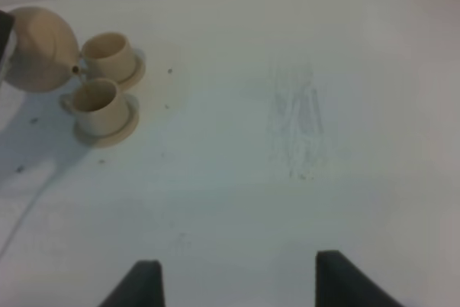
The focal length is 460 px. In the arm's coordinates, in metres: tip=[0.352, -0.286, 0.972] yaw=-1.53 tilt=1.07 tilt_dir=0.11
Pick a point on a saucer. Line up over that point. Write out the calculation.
Saucer: pixel (111, 140)
Spot straight below the gripper: below the picture
Error right in the picture ≈ -0.157 m
Error up in the picture ≈ 0.294 m
Picture right, in the arm's axes = (cos(yaw), sin(yaw)) = (cos(-1.53), sin(-1.53)) = (0.041, -0.999)
Picture up, in the arm's axes = (-sin(yaw), cos(yaw)) = (0.999, 0.041)
Move = error right × picture right + error up × picture up = -0.157 × (0.041, -0.999) + 0.294 × (0.999, 0.041) = (0.287, 0.169) m
Target = tip + move = (0.352, -0.286) + (0.287, 0.169) = (0.639, -0.117) m
Distance to move = √(0.287² + 0.169²) = 0.333 m
Lined up already (within 0.02 m)? 0.333 ≥ 0.02, so no
